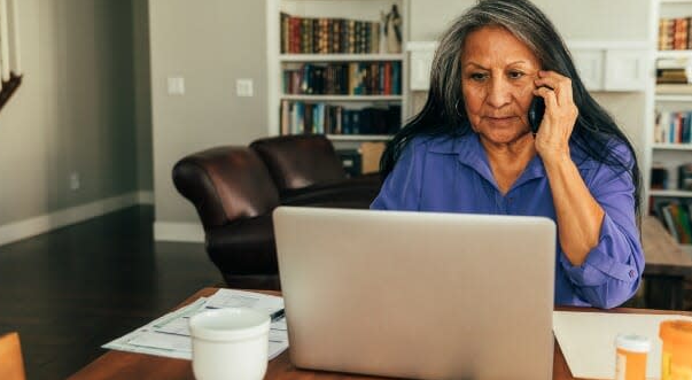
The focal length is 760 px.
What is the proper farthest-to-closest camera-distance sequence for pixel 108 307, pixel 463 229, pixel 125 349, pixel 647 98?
pixel 647 98
pixel 108 307
pixel 125 349
pixel 463 229

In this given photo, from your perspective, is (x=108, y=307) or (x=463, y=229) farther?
(x=108, y=307)

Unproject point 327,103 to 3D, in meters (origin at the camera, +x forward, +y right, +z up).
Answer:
(6.12, -0.15, 0.69)

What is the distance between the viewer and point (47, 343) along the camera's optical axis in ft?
11.0

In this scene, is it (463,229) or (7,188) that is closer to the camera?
(463,229)

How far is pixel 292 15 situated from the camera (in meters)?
6.06

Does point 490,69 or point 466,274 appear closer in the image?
point 466,274

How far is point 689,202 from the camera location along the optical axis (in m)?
5.44

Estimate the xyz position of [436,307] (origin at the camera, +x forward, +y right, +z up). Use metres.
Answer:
(0.93, 0.11, -0.14)

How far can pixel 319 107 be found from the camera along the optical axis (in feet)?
19.5

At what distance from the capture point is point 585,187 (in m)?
1.31

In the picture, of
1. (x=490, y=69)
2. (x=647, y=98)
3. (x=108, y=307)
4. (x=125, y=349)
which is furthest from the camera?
(x=647, y=98)

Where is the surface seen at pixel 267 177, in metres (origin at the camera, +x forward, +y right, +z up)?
(3.95, -0.41, 0.07)

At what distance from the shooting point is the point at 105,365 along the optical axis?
109 centimetres

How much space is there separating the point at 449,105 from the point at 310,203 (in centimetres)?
240

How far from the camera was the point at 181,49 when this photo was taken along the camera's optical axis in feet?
19.0

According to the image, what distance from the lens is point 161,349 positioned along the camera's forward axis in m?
1.14

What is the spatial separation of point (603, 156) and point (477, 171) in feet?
0.82

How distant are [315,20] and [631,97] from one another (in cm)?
239

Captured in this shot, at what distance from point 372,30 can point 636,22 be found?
6.23 ft

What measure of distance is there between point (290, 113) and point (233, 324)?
4.99 meters

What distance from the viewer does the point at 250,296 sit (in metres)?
1.43

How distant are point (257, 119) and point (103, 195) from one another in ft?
7.15
